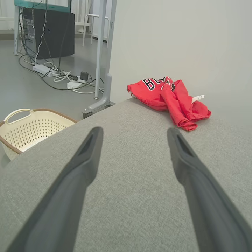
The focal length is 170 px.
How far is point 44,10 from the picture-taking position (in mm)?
1610

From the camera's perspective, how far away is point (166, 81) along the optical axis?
497 millimetres

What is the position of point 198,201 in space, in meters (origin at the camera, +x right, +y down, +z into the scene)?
(0.026, 0.028, 0.061)

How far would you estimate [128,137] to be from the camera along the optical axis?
0.325 meters

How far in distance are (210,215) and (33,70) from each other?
6.252 ft

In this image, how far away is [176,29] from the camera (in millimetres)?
708

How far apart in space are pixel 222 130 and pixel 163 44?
0.548 meters

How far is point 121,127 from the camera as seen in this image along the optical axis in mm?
353

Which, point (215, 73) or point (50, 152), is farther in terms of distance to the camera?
point (215, 73)

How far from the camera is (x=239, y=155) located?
302 millimetres

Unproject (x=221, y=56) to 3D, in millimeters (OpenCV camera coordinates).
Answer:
(384, -281, 645)

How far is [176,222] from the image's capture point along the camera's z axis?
0.662ft

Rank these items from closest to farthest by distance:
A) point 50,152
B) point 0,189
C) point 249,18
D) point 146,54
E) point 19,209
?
point 19,209 < point 0,189 < point 50,152 < point 249,18 < point 146,54

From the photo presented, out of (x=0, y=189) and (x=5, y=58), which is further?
(x=5, y=58)

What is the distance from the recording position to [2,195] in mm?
223

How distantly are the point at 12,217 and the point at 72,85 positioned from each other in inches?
52.31

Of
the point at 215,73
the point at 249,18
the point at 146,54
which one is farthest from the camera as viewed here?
the point at 146,54

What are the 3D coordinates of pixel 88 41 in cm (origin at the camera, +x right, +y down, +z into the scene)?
(-63.8, -143.9, 291.4)

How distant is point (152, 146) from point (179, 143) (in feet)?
0.729

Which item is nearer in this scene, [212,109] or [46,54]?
[212,109]

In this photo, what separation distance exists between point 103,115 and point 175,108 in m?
0.162

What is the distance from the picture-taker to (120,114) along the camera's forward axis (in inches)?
15.77

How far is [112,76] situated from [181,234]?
0.947 metres
